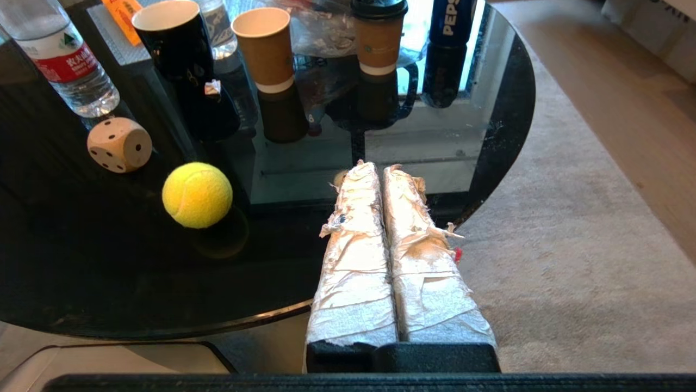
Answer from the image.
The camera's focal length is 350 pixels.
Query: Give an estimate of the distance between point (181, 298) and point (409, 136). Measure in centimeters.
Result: about 31.8cm
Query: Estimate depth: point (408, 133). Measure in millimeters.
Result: about 459mm
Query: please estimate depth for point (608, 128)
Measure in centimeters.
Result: about 106.8cm
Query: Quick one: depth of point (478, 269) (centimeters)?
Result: about 80.2cm
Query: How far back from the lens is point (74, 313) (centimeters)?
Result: about 32.7cm
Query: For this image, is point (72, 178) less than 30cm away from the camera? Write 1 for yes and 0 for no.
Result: 0
